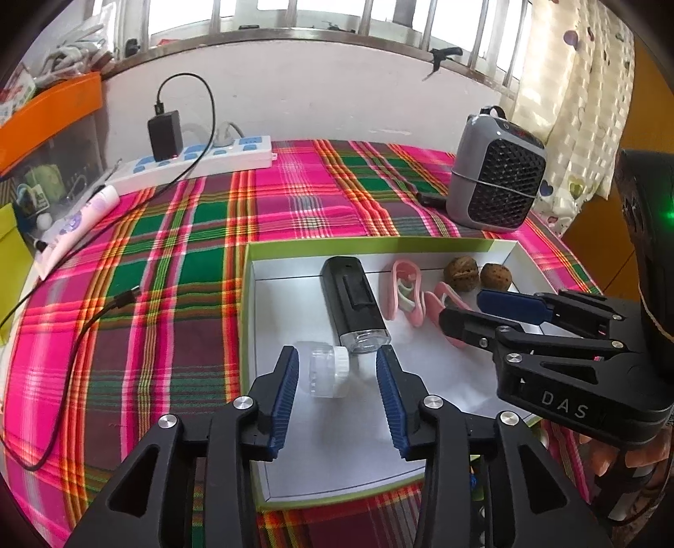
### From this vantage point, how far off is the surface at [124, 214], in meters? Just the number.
0.222

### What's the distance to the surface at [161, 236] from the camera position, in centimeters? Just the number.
20.3

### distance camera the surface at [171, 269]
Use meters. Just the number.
0.178

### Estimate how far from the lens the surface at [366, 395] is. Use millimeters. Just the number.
136

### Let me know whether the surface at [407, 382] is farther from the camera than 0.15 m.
no

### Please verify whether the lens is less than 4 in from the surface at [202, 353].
no

